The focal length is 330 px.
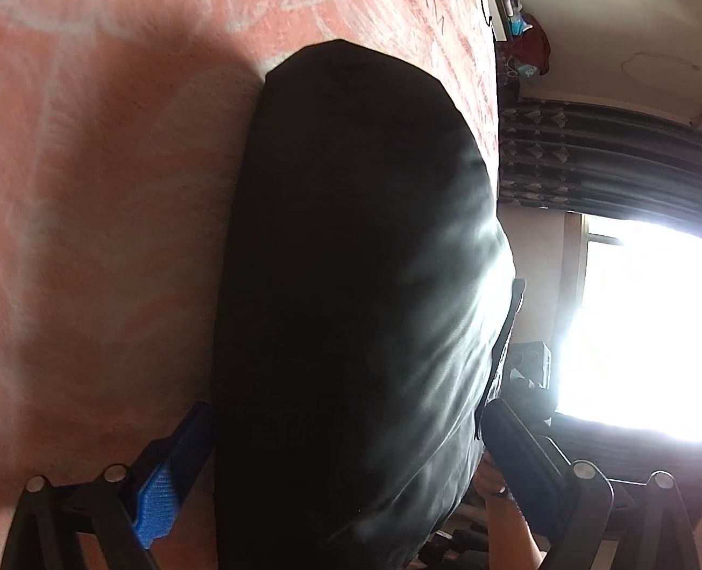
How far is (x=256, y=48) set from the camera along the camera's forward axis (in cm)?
10.0

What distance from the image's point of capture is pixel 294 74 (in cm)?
10.2

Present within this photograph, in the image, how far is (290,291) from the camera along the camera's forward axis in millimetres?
99

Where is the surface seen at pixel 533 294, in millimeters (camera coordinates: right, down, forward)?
(1309, 48, 2114)

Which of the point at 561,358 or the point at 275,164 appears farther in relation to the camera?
the point at 561,358

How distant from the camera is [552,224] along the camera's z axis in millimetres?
2034

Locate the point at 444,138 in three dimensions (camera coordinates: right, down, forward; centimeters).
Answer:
(3.4, -5.5, 11.0)

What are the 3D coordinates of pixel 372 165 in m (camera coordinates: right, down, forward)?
(0.007, -0.038, 0.101)

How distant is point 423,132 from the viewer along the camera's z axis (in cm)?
10.7

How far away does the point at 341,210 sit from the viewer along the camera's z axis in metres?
0.098

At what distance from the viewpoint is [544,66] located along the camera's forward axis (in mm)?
1483

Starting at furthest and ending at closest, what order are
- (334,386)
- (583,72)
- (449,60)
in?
(583,72), (449,60), (334,386)

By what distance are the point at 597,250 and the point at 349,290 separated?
2561 mm

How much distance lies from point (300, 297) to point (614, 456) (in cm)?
288.1

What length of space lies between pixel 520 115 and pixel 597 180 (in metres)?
0.781

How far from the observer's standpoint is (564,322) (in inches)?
78.40

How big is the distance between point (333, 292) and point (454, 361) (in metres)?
0.063

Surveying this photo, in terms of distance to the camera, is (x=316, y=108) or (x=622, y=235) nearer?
(x=316, y=108)

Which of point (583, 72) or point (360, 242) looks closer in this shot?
point (360, 242)

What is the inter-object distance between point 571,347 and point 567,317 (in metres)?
0.234

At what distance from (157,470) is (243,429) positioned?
36 millimetres

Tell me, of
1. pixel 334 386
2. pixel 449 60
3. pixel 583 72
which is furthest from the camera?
pixel 583 72

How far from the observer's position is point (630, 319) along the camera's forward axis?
5.728 ft
